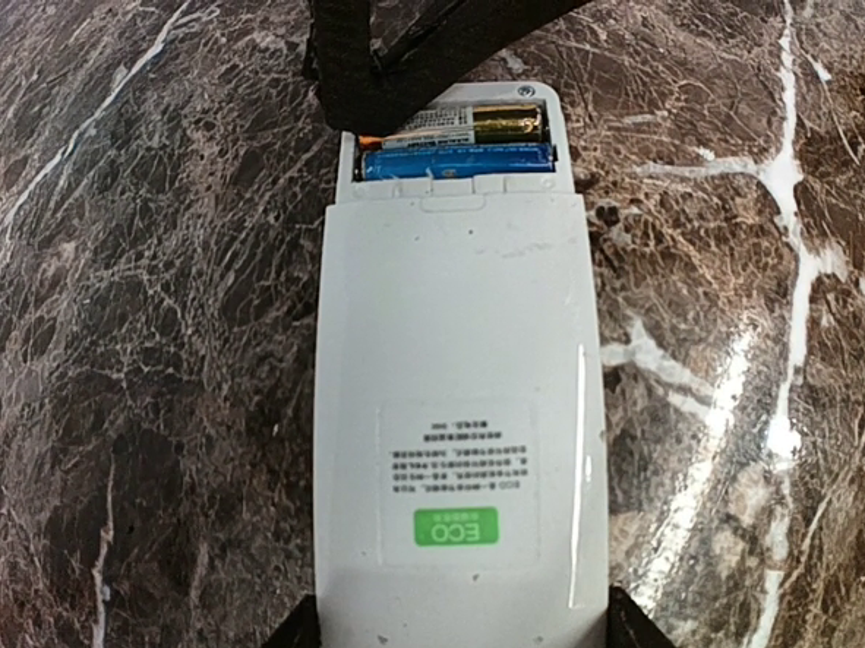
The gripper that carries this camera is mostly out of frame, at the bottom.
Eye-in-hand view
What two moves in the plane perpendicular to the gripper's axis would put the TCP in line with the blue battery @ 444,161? 0.5 centimetres to the left, 8.3 centimetres up
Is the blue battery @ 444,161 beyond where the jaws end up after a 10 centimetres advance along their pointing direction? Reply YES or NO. NO
